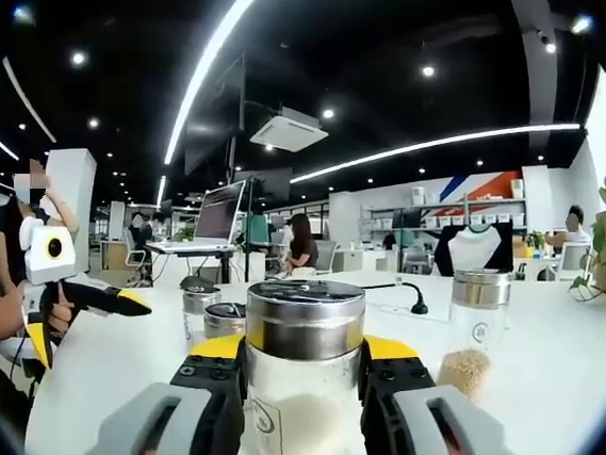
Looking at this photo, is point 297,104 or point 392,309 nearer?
point 392,309

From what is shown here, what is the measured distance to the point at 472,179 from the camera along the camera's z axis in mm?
3911

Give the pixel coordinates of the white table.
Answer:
(561,366)

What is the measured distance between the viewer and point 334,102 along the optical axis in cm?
300.3

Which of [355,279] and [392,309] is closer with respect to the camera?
[392,309]

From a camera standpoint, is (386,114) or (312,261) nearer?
(312,261)

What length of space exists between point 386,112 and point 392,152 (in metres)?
0.840

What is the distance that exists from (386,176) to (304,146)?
8.646 feet

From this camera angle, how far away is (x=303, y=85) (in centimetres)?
266.0

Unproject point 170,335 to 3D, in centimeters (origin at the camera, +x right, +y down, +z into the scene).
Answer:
(-19.5, 15.5, 26.1)

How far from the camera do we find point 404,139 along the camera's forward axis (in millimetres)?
3744

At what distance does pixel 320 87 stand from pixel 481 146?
3.428m

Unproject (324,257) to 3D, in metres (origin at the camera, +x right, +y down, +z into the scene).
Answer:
(0.244, 0.341, 2.561)

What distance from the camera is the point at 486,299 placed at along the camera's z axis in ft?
0.374

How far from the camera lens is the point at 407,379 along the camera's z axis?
5.9cm

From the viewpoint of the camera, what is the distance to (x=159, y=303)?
1.299ft

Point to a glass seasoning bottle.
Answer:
(304,408)

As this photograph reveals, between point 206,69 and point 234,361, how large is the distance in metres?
2.437

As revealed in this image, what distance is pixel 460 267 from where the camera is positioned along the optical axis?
86.8cm
